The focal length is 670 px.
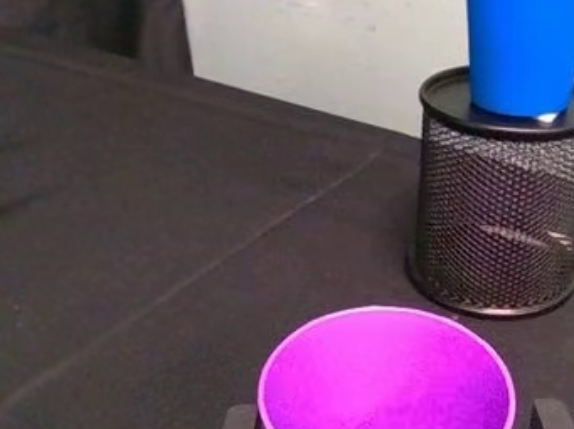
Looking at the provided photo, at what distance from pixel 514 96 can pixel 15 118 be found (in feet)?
1.41

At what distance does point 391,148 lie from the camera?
0.48 metres

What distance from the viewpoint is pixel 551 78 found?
269mm

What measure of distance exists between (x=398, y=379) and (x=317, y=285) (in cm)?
14.4

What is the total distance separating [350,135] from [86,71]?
301 millimetres

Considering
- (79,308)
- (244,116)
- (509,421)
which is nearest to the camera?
(509,421)

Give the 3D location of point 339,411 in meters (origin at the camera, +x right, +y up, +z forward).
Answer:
(0.016, -0.060, 0.203)

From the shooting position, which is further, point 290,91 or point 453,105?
point 290,91

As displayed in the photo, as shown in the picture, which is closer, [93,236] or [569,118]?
[569,118]

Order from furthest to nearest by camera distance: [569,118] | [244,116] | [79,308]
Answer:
[244,116]
[79,308]
[569,118]

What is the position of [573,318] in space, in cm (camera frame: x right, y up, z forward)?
(13.7, -5.0, 30.7)

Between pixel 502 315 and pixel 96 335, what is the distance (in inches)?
7.48

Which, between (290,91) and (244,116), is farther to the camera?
(290,91)

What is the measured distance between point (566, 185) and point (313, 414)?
15.9 cm

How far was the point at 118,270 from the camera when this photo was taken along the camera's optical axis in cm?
36.2

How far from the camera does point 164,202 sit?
1.395 feet

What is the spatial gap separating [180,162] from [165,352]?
20.2 cm

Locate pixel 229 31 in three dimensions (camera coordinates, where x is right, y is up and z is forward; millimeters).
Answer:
(-84, 276, 1004)

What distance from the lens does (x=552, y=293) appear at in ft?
1.03

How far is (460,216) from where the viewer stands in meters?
0.30

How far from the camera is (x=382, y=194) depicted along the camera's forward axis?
423 millimetres

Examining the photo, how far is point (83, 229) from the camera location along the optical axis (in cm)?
40.0

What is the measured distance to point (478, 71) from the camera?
0.28 meters
